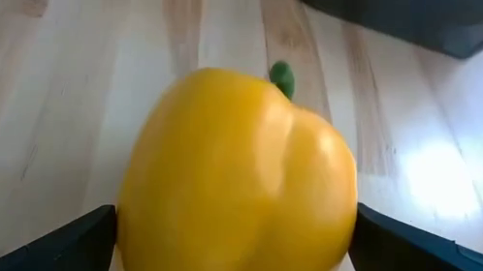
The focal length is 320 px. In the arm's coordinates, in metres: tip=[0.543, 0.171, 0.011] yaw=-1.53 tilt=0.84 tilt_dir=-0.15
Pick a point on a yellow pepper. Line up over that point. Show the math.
Yellow pepper: at (238, 200)
Where the gripper would land: (238, 225)
Error right in the image ~ -0.011 m
Error up in the image ~ -0.004 m
Image right, in the arm's axes = (cos(yaw), sin(yaw)) = (cos(-1.53), sin(-1.53)) = (0.041, -0.999)
Image up, in the arm's axes = (-sin(yaw), cos(yaw)) = (0.999, 0.041)
Move = error right * image right + error up * image up = -0.011 * (0.041, -0.999) + (-0.004) * (0.999, 0.041) = (-0.004, 0.011) m
Target = tip + move = (0.543, 0.171) + (-0.004, 0.011) = (0.539, 0.182) m
Length of the move = sqrt((-0.004)**2 + 0.011**2) = 0.012 m
Lined up to begin with (within 0.02 m)? 0.012 < 0.02, so yes
